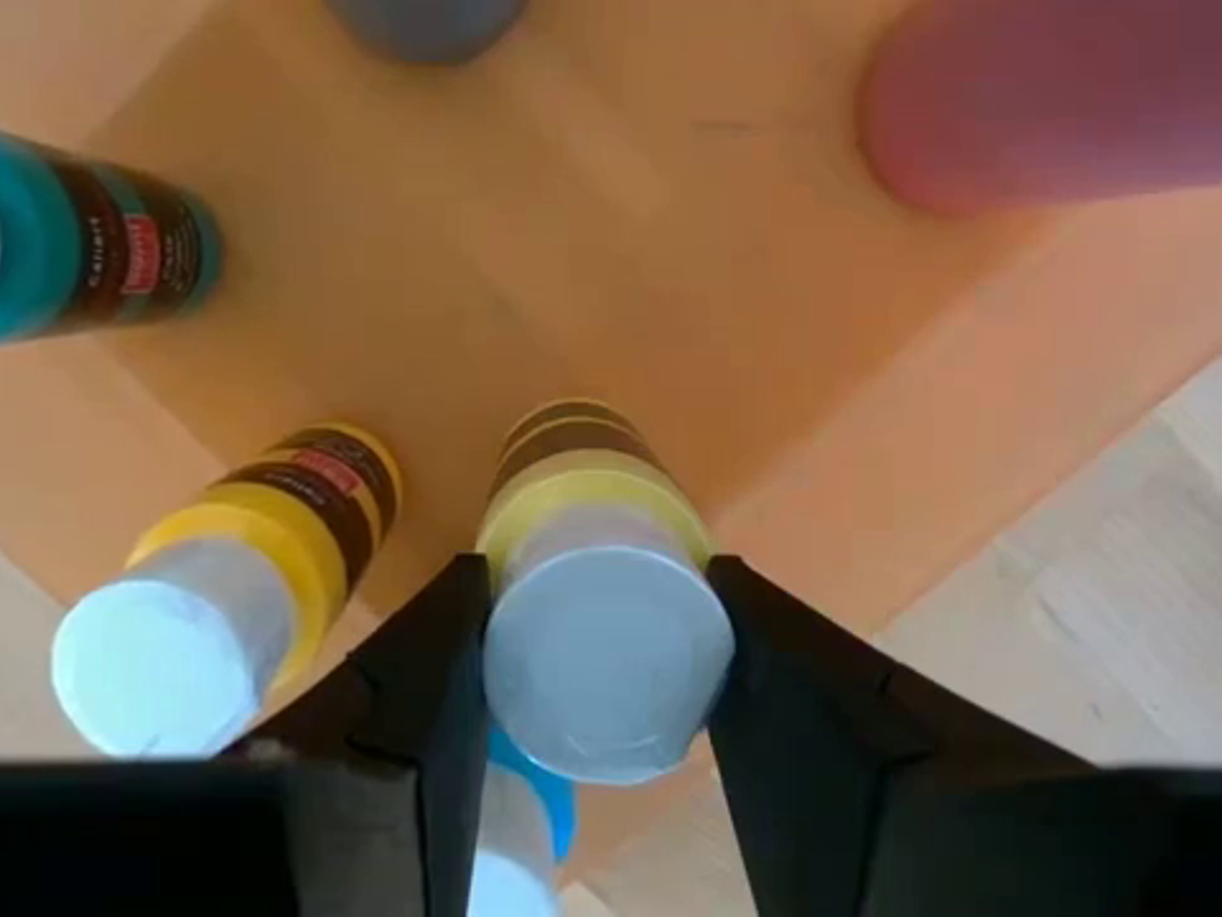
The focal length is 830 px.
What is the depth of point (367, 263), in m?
0.195
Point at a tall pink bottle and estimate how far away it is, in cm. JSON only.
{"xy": [1039, 100], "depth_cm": 12.5}
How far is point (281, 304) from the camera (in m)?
0.197
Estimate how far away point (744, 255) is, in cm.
19.2
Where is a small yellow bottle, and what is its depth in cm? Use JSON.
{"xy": [202, 627], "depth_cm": 10.5}
